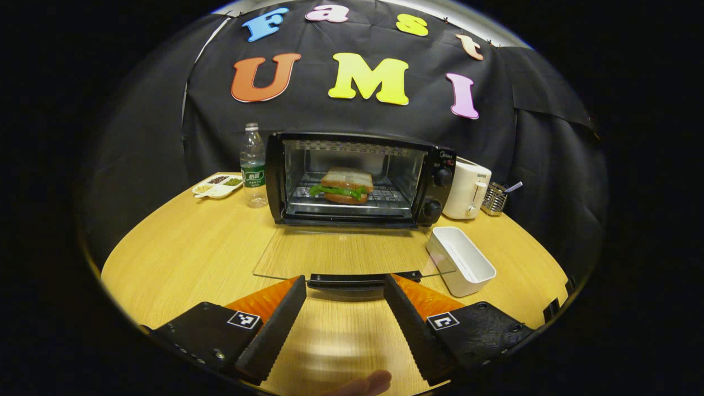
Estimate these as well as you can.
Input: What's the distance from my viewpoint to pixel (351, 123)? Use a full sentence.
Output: The scene depth at pixel (351, 123) is 63.6 centimeters.
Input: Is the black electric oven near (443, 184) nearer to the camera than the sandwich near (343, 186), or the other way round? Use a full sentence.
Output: Of the two, the sandwich near (343, 186) and the black electric oven near (443, 184), the one nearest the camera is the black electric oven.
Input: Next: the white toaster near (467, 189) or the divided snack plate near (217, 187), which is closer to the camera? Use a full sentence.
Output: Between the white toaster near (467, 189) and the divided snack plate near (217, 187), the one that comes first in depth is the white toaster.
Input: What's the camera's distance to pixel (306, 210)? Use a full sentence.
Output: The depth of pixel (306, 210) is 32.2 centimeters.
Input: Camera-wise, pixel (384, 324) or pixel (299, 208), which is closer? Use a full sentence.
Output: Depth-wise, of pixel (384, 324) and pixel (299, 208), the nearer is pixel (384, 324).
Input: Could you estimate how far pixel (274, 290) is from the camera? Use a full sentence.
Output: Measured from the camera, pixel (274, 290) is 10.4 centimeters away.
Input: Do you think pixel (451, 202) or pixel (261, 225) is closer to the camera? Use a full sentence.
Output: In this photo, of pixel (451, 202) and pixel (261, 225), the one closer to the camera is pixel (261, 225).
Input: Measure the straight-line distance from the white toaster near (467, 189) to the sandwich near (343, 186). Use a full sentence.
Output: The segment joining the white toaster near (467, 189) and the sandwich near (343, 186) has a length of 28.2 centimeters.
